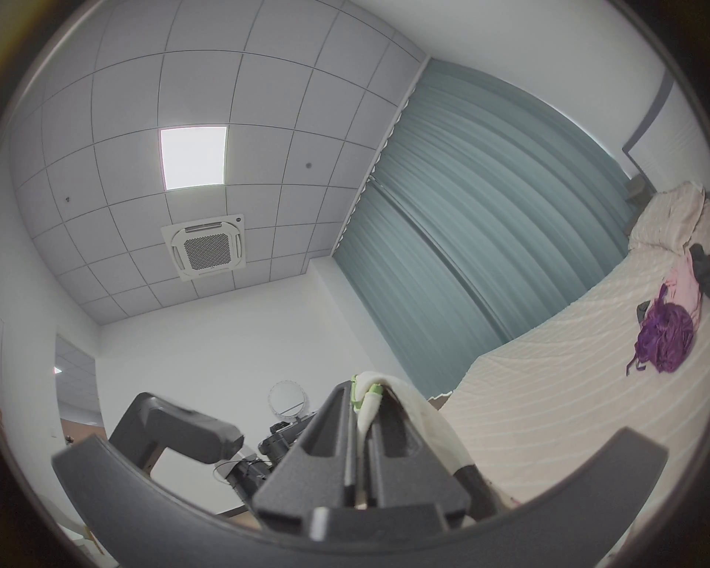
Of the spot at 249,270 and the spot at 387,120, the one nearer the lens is the spot at 387,120.
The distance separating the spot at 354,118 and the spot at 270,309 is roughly 2.85 meters.
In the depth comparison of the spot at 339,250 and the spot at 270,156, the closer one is the spot at 270,156.
